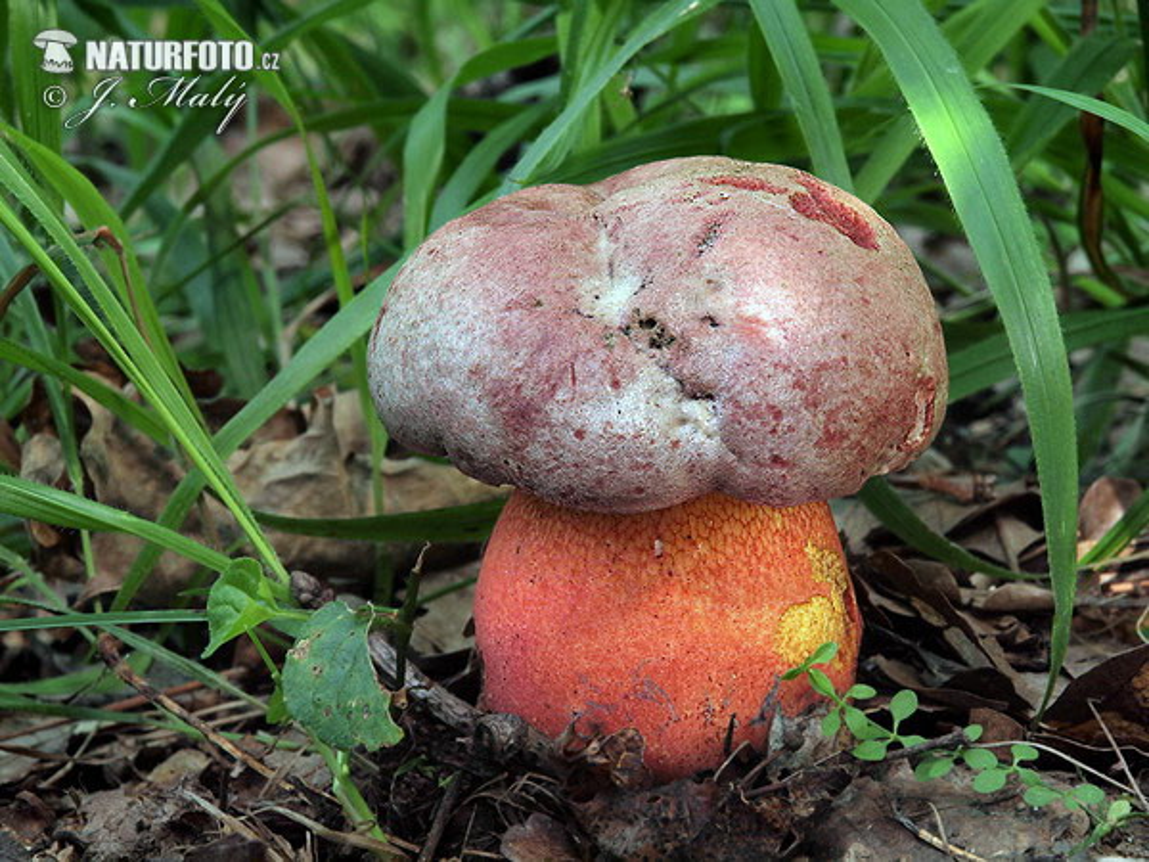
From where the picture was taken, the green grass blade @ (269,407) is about 42.9 cm away.
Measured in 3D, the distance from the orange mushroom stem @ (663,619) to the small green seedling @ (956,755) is 6.5 cm.
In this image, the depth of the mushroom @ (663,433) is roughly 34.5 cm.
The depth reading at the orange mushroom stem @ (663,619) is 37.5 cm.
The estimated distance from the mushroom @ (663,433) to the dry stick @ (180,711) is 11.9 cm.
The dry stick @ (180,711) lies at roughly 37.9 cm from the camera.
